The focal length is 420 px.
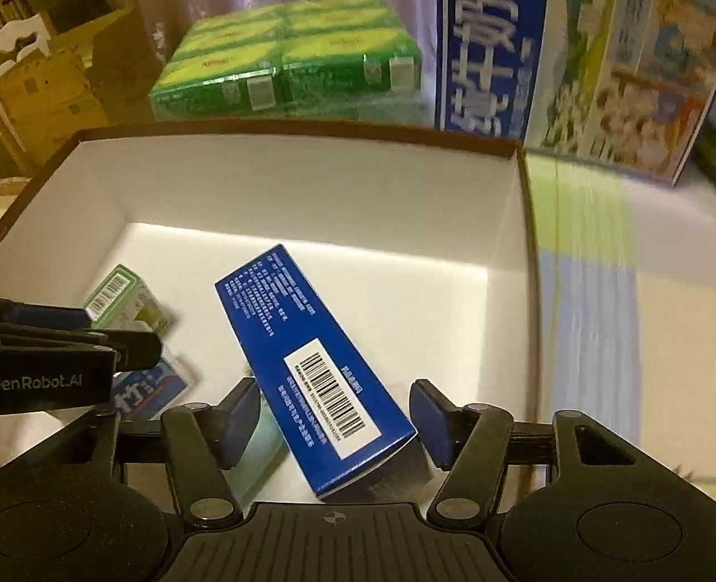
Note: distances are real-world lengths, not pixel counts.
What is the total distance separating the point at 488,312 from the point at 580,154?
227 mm

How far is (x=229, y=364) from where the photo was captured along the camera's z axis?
0.283 meters

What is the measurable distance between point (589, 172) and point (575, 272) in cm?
14.4

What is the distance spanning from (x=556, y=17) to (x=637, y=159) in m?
0.174

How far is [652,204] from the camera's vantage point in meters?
0.352

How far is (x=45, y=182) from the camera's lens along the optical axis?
25.9cm

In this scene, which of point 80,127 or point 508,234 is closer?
point 508,234

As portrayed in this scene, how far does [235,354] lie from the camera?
0.944ft

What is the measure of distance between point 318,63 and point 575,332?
31.5 cm

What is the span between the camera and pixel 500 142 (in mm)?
225

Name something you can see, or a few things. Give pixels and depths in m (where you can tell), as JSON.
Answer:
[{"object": "white bin", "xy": [509, 213]}, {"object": "blue box", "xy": [318, 376], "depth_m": 0.135}]

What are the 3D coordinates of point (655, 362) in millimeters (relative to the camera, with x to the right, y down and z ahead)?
(227, 55, 258)

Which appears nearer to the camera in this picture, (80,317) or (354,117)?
(80,317)

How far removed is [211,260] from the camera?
0.338 metres

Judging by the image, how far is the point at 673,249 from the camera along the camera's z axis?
1.040 feet

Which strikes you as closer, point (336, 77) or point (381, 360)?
point (381, 360)

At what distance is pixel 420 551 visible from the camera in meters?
0.049

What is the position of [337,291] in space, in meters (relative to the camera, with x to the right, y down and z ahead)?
(-0.015, 0.001, 0.313)
